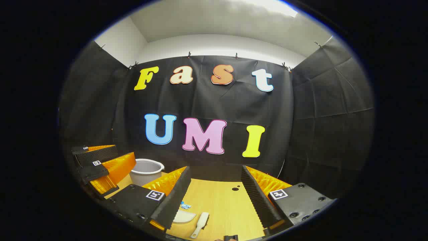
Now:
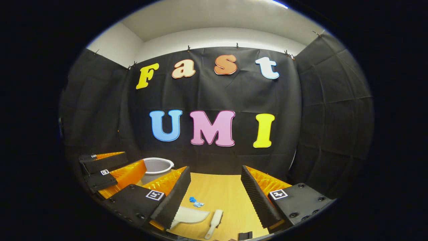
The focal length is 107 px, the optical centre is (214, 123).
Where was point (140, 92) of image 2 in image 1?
[138, 93]
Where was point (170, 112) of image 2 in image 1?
[164, 117]
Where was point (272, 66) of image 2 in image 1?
[267, 78]
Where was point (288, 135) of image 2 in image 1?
[277, 146]
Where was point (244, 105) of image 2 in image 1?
[236, 115]
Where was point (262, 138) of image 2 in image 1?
[251, 148]
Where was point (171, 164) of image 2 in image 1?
[161, 167]
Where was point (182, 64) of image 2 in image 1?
[181, 70]
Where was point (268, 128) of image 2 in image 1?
[257, 139]
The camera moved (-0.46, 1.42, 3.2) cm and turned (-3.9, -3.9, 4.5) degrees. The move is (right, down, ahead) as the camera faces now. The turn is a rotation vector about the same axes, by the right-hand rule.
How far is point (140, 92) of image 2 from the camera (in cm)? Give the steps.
Match in image 1: (138, 93)
Lens distortion: too large to triangulate
Depth by eye ≈ 81.9 cm
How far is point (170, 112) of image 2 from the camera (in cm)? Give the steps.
Match in image 1: (164, 117)
Lens distortion: too large to triangulate
Depth by eye ≈ 79.9 cm
